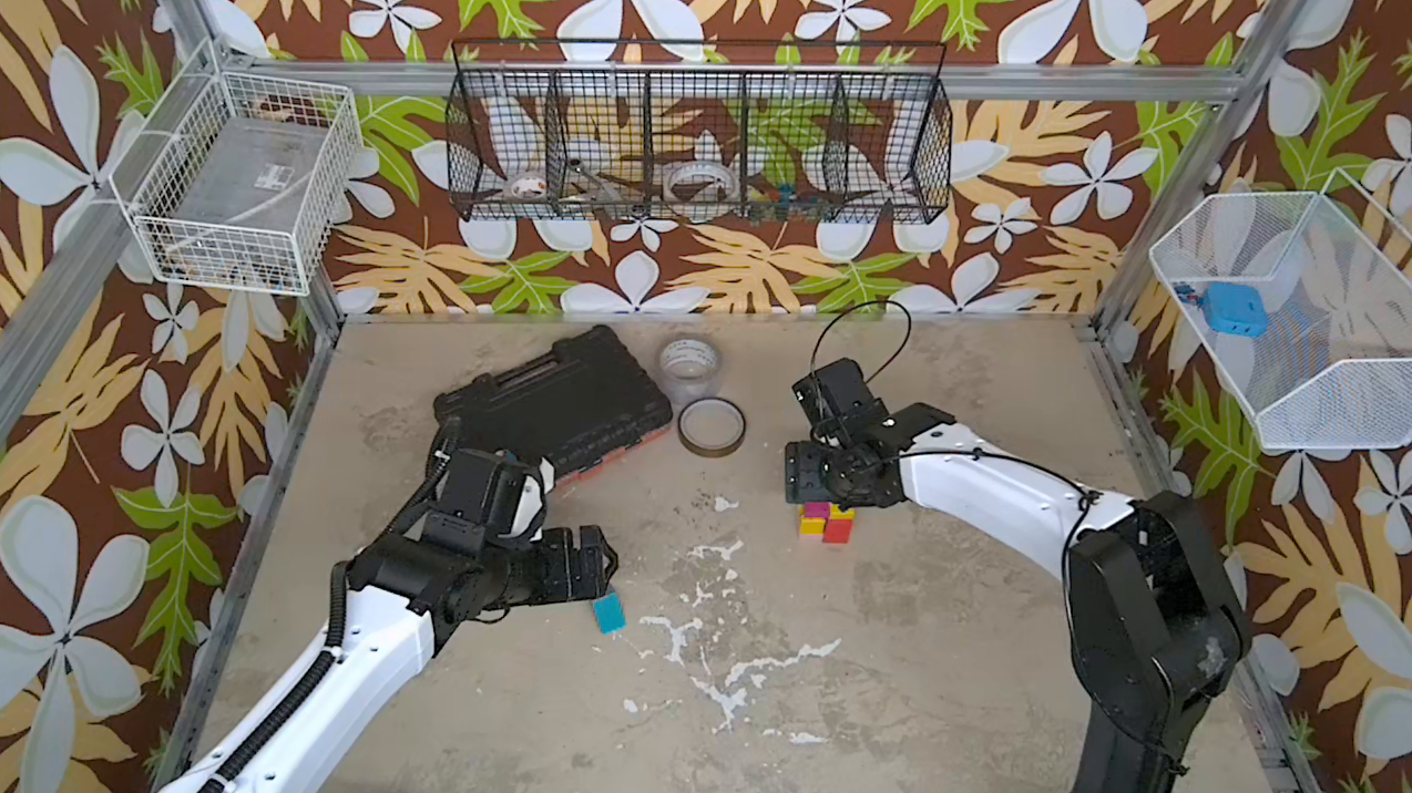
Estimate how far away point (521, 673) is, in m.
0.894
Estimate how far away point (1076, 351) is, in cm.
120.6
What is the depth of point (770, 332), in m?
1.225
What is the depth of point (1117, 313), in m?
1.230
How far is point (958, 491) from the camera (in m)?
0.626
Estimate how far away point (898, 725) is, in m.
0.859
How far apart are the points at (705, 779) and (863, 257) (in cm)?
73.9
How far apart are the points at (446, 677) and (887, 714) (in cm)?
47.9
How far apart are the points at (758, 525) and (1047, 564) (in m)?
0.472
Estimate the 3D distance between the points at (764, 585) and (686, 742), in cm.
20.0
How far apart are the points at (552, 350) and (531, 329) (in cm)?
11.1
